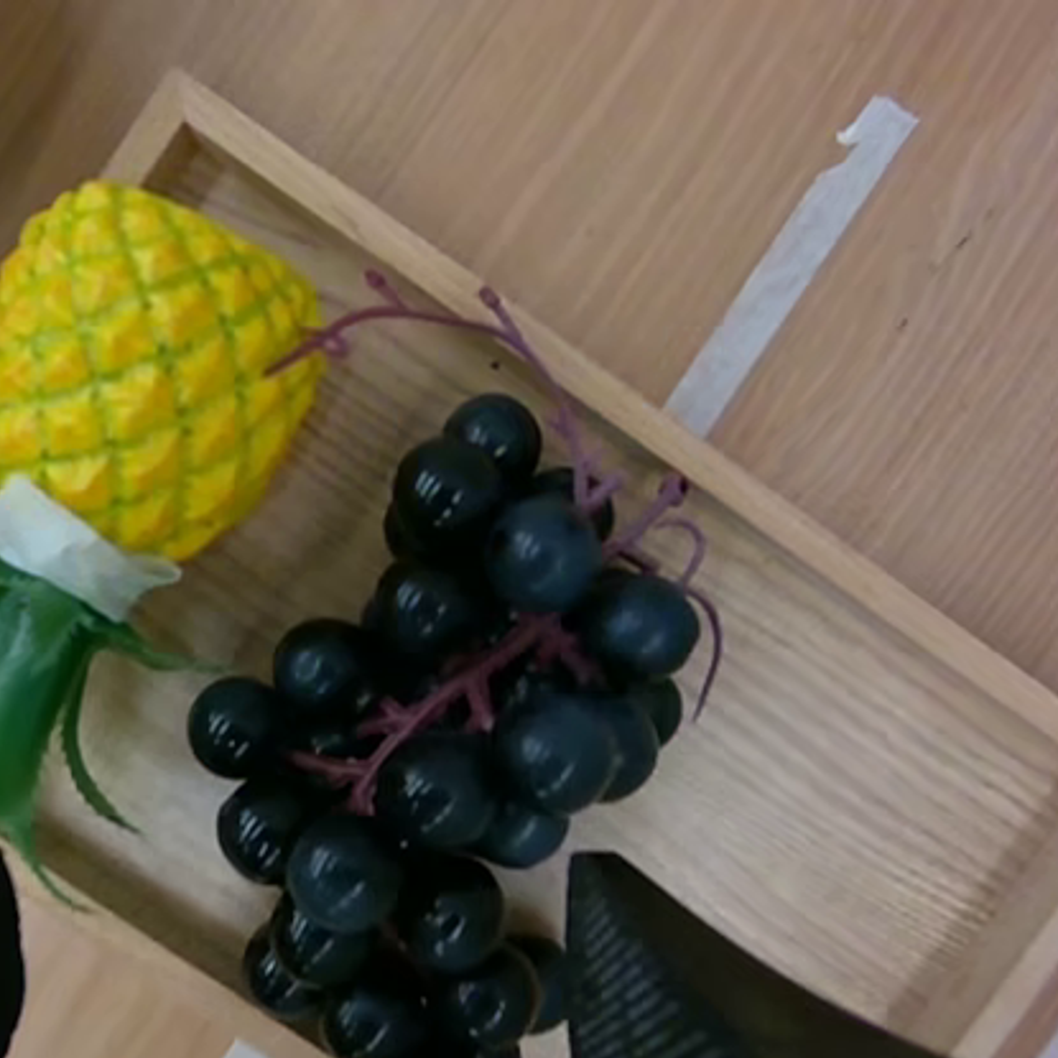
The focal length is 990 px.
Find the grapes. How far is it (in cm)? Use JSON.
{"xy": [449, 768], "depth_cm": 17.2}
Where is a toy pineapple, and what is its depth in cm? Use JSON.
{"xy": [131, 370], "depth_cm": 16.0}
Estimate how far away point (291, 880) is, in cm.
17.5
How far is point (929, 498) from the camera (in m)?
0.225
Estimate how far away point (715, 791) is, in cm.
22.3
